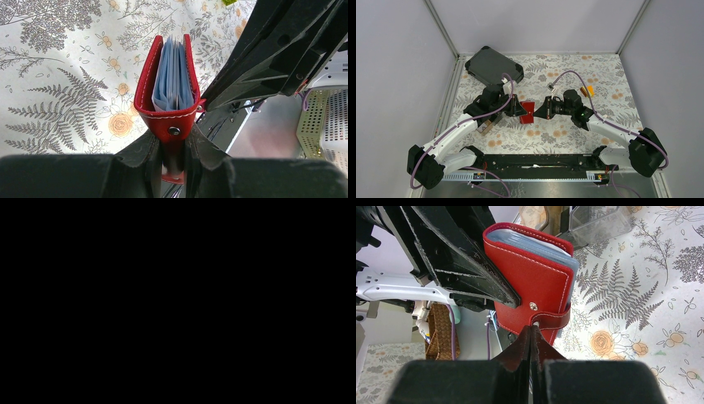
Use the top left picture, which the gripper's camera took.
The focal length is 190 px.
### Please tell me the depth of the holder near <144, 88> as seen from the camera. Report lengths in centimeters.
10.0 centimeters

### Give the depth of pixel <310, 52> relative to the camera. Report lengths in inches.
5.9 inches

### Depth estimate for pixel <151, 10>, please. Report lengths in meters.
0.351 meters

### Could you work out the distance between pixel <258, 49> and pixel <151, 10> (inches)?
10.3 inches

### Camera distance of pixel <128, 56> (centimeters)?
32.2 centimeters

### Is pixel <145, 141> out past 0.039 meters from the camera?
Yes

